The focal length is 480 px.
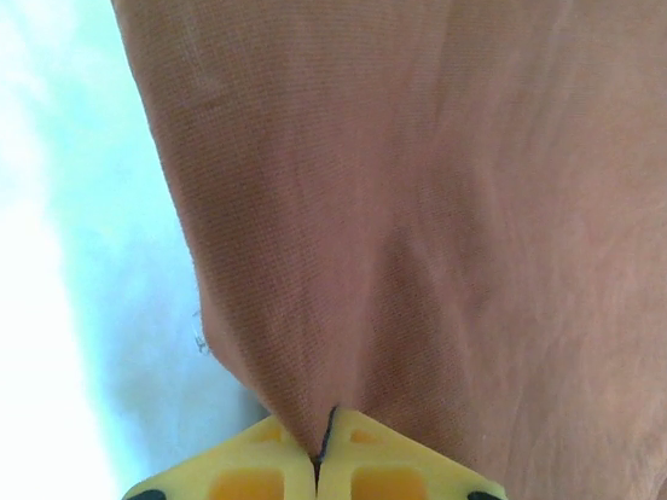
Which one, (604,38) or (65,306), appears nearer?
(65,306)

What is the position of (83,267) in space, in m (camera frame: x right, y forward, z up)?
(-0.062, 0.115, -0.004)

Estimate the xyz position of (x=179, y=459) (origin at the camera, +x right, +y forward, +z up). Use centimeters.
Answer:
(-4.4, 13.1, -5.9)

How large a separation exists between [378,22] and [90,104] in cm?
8.0

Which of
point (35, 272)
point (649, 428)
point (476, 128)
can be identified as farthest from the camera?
point (649, 428)

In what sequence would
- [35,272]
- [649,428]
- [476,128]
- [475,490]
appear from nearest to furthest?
[475,490], [35,272], [476,128], [649,428]

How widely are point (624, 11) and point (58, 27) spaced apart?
0.196 metres

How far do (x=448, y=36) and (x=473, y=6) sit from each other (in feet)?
0.053

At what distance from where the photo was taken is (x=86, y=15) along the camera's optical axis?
0.111 m

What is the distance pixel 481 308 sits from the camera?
0.167 meters

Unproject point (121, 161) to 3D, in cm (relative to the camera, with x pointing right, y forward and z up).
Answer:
(-5.3, 11.8, 2.2)

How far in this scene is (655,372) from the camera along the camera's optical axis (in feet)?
0.729

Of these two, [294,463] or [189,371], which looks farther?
[189,371]

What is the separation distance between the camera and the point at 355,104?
0.428 ft

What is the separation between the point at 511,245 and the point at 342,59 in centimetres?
9.1

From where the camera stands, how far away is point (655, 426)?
0.724ft

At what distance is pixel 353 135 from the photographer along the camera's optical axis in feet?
0.430

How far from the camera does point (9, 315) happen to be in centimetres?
10.8

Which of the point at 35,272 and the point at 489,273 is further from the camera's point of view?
the point at 489,273

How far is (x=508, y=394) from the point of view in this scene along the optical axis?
17.6cm

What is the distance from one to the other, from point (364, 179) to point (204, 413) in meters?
0.081

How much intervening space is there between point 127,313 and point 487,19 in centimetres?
14.3

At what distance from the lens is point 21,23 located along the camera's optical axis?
105mm
